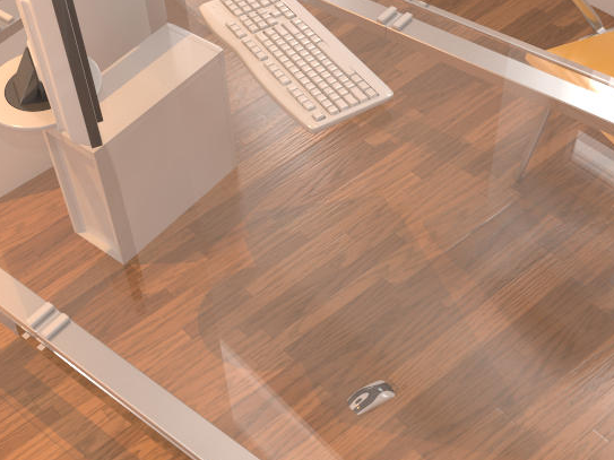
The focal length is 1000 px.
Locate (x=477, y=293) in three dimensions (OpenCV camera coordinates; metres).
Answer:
(0.27, 0.10, 1.63)

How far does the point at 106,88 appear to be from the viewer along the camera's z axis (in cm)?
201

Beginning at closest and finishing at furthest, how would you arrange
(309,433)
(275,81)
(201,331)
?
(309,433)
(201,331)
(275,81)

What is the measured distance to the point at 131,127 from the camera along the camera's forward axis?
1931mm

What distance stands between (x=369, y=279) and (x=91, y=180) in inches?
22.1

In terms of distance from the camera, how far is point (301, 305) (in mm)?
1628

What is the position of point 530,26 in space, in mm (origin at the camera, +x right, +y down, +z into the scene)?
(697, -637, 3279)

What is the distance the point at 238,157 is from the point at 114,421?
837 mm

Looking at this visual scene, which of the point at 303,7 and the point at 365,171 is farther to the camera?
the point at 303,7

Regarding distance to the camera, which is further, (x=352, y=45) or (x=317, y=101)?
(x=352, y=45)

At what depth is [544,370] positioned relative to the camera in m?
1.53

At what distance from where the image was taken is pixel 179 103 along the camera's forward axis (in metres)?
1.97

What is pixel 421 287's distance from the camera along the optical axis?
1644 millimetres

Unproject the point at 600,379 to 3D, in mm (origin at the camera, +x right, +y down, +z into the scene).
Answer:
(430, 221, 1520)

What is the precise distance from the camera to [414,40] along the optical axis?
6.78 ft

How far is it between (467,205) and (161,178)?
0.55 metres

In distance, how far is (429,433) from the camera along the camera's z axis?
1.47 m

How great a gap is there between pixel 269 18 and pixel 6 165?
24.5 inches

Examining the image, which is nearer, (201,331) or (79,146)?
(201,331)

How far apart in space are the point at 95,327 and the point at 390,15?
945mm

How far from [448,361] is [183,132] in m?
0.70

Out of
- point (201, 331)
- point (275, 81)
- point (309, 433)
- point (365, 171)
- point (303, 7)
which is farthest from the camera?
point (303, 7)

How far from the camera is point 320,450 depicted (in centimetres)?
145
